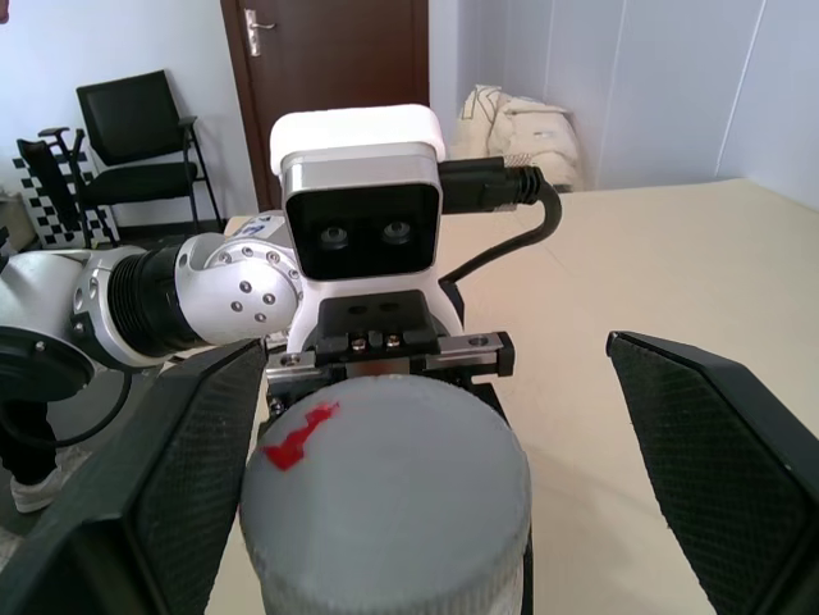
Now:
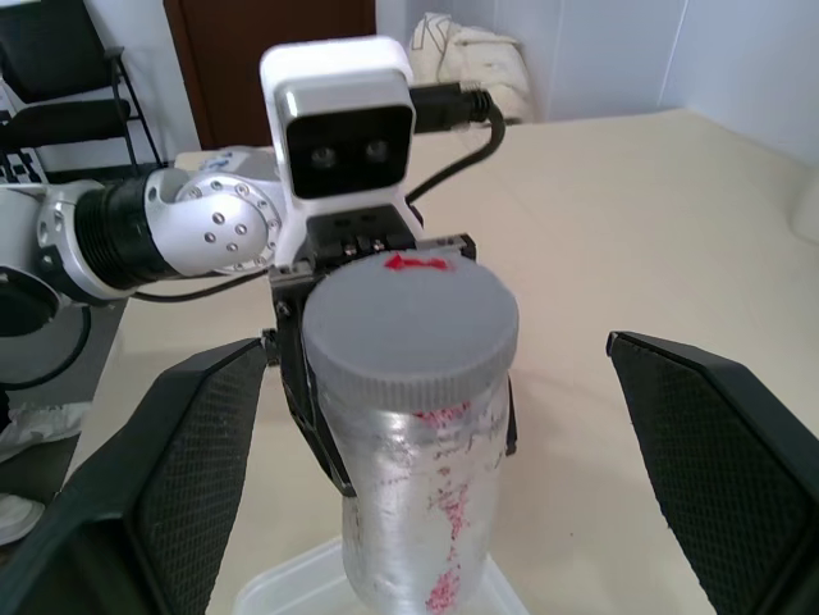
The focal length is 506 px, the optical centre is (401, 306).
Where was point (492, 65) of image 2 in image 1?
[541, 134]
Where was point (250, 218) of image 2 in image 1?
[279, 287]
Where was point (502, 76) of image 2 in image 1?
[551, 143]
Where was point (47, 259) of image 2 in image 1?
[79, 326]
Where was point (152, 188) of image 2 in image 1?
[184, 255]
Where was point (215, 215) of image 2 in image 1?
[242, 284]
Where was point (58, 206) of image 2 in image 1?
[95, 273]
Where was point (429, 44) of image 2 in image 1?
[479, 113]
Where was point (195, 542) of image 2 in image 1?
on the gripper
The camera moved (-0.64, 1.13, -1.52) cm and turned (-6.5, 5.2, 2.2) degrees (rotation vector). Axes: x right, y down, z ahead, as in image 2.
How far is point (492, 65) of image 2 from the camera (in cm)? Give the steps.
Match in image 1: (541, 134)
Lens distortion: small
Without the rotation = (541, 134) rotated by (6.5, -5.2, -2.2) degrees = (490, 67)
Disparity in x = 490 - 492 = -2 px, too small to triangulate
Estimated depth ≈ 107.3 cm
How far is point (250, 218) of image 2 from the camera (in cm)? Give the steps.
Match in image 1: (279, 287)
Lens distortion: small
Without the rotation = (279, 287) rotated by (6.5, -5.2, -2.2) degrees = (226, 234)
Disparity in x = 226 - 250 = -24 px
Pixels from centre = 226 - 401 = -175 px
Depth = (focal length · move right - pixels from centre · move ahead) / disparity = (506 · (-0.64) - (-175) · (-1.52)) / (-24) = (-323.84 - 266) / (-24) = -589.84 / (-24) = 24.6 cm
